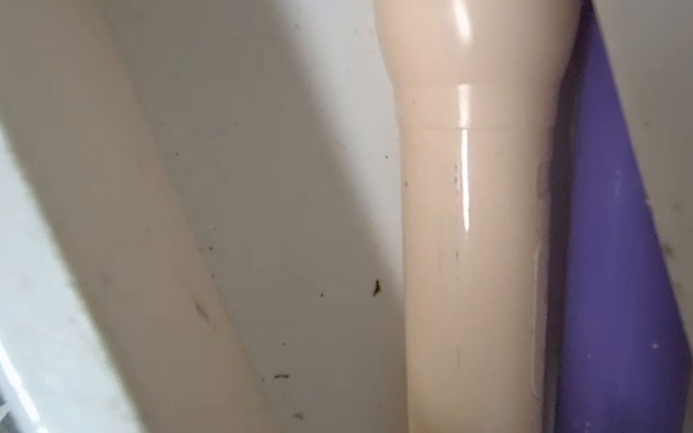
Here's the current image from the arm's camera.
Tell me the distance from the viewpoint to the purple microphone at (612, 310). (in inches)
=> 4in.
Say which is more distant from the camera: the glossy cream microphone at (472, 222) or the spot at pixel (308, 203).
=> The spot at pixel (308, 203).
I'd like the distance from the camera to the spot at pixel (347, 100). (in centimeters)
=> 14cm.
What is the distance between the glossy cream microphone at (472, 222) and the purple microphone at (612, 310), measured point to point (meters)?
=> 0.04m.
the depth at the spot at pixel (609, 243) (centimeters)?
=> 11cm.
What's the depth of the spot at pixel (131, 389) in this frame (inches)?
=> 3in.
